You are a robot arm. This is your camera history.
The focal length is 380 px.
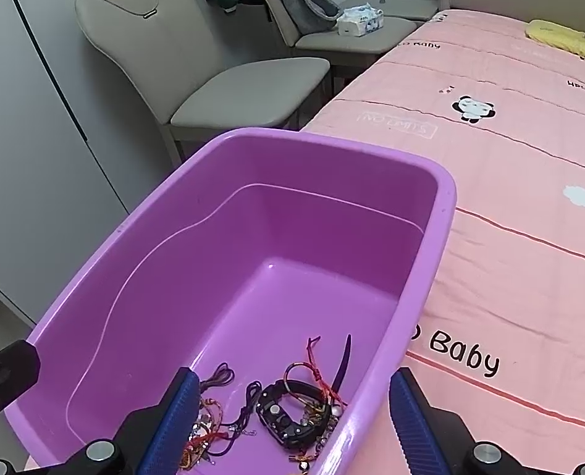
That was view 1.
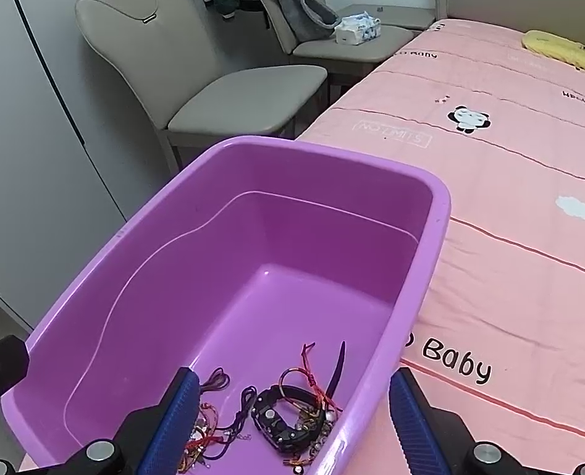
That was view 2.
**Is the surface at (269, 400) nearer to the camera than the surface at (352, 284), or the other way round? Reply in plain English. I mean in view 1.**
The nearer one is the surface at (269, 400).

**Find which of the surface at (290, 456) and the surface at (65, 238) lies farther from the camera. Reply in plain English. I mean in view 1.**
I'd go with the surface at (65, 238).

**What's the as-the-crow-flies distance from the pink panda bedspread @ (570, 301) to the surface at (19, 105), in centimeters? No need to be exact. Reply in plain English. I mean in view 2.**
Approximately 129 centimetres.

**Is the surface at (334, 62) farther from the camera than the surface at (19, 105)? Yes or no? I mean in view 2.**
yes

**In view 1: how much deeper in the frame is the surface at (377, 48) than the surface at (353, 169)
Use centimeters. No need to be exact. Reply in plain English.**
The surface at (377, 48) sits 76 centimetres further back.

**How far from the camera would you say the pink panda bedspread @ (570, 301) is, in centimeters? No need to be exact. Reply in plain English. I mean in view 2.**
39 centimetres or so.

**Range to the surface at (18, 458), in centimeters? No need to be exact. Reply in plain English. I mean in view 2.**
81 centimetres or so.

